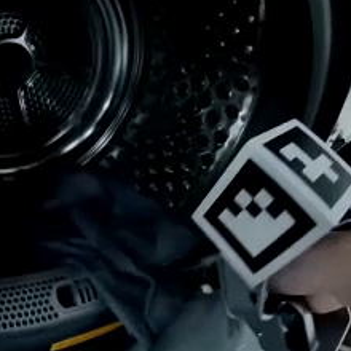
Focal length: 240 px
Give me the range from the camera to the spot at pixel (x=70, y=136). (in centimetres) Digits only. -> 56.4
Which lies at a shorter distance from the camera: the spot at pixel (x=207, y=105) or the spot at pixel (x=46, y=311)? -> spot at pixel (x=46, y=311)
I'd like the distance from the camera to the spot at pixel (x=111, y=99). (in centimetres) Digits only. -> 58.3
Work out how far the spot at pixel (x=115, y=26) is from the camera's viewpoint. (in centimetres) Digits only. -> 50.8
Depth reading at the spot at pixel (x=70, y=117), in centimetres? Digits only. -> 55.7
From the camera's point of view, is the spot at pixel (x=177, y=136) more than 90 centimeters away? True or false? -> false
